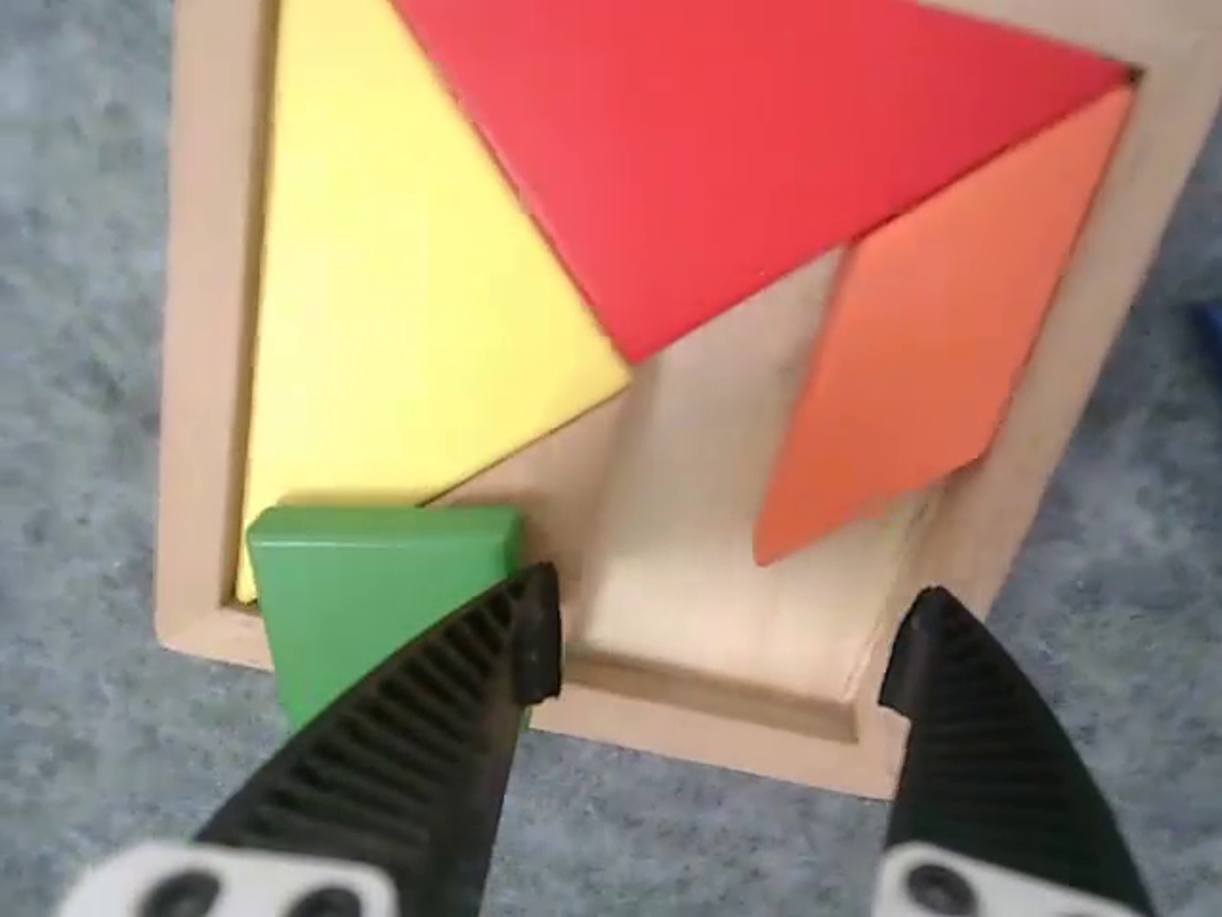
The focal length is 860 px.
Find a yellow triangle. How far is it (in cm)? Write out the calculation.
Pixel: (411, 325)
Opposite edges: (258, 296), (594, 321)
Span in the image = sqrt((594 - 258)^2 + (321 - 296)^2) = 337 px
Real span: about 4.4 cm
Distance = focal length * real span / span in the image = 860 * 4.4 / 337 = 11.2 cm
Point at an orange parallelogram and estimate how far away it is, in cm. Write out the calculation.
Pixel: (936, 325)
Opposite edges: (837, 282), (1026, 359)
Span in the image = sqrt((1026 - 837)^2 + (359 - 282)^2) = 204 px
Real span: about 2.7 cm
Distance = focal length * real span / span in the image = 860 * 2.7 / 204 = 11.4 cm
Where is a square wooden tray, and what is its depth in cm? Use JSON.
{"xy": [207, 383], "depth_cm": 11.6}
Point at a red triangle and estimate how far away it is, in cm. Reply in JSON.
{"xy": [726, 134], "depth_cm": 10.4}
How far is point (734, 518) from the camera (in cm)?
13.1
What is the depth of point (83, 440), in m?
0.129
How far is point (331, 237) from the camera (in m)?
0.110
